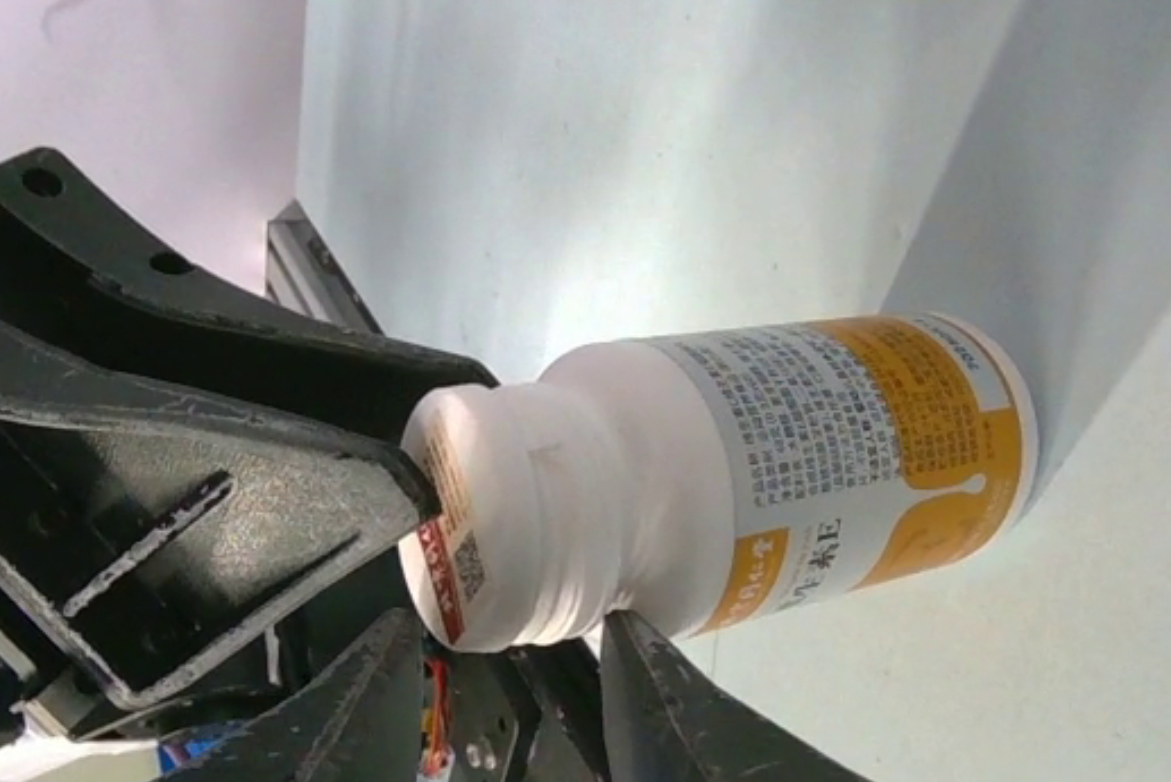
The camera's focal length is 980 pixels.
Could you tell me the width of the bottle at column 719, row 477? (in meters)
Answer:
About 0.046m.
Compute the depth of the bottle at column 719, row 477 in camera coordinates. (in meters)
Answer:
About 0.142m.
